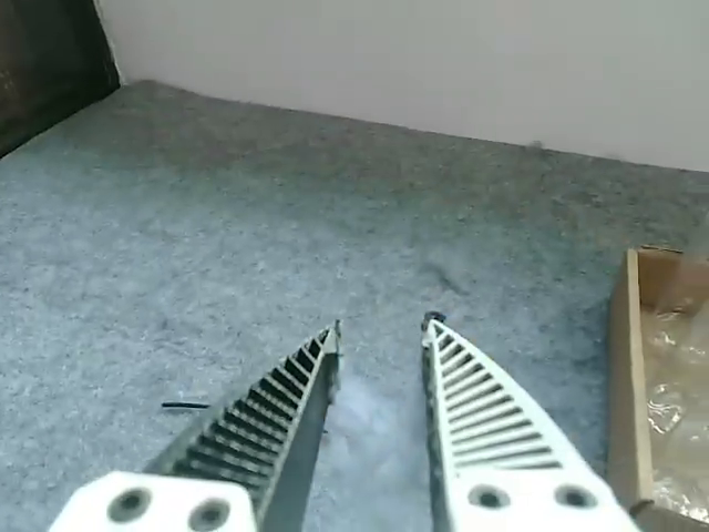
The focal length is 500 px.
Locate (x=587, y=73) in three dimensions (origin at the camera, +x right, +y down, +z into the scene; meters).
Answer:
(0.182, -0.150, 0.392)

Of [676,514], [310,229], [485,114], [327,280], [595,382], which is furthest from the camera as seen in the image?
[485,114]

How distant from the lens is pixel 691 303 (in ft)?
0.88

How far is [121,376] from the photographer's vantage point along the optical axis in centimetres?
28.5

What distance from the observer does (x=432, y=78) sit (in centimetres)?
43.7

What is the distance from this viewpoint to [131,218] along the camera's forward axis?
0.39 metres

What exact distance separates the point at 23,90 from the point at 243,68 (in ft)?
0.67

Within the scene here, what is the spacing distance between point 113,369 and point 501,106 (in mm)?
360

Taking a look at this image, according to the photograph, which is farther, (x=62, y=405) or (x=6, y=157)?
(x=6, y=157)

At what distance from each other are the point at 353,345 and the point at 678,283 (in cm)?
18.0

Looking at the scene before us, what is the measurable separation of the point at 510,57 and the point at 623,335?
25.0cm

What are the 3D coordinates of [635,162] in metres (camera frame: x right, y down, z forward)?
(0.237, -0.087, 0.422)

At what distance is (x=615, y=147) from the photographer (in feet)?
1.38

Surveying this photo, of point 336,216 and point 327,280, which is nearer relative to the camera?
point 327,280

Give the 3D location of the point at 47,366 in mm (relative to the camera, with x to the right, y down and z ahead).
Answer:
(-178, 58, 291)

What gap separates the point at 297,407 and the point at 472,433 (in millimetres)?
36

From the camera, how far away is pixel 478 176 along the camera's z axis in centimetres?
41.3

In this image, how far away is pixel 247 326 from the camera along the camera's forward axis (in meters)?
0.31

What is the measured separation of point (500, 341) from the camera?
29.3 centimetres

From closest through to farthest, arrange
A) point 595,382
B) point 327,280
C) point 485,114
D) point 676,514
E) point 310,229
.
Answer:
point 676,514 → point 595,382 → point 327,280 → point 310,229 → point 485,114

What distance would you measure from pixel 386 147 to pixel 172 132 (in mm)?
206

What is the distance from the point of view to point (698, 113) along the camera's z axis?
0.38 metres

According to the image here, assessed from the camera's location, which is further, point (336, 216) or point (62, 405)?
point (336, 216)
